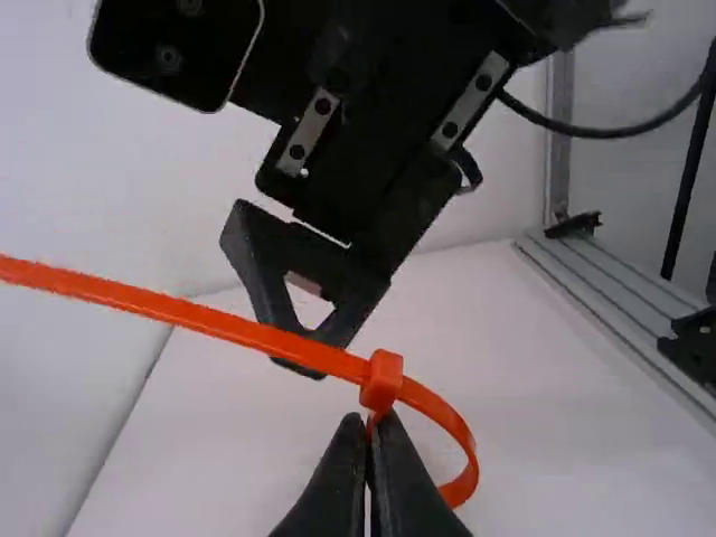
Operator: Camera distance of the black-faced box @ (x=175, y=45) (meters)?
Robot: Approximately 0.137 m.
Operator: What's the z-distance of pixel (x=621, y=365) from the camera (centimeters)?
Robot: Approximately 54.3 cm.
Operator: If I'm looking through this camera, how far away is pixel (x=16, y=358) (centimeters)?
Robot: Approximately 45.5 cm.
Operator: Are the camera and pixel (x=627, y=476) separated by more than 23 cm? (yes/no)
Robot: Yes.
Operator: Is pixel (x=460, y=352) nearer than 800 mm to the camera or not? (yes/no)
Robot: Yes.
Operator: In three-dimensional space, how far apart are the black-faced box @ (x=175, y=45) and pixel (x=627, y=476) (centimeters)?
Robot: Approximately 48.9 cm.
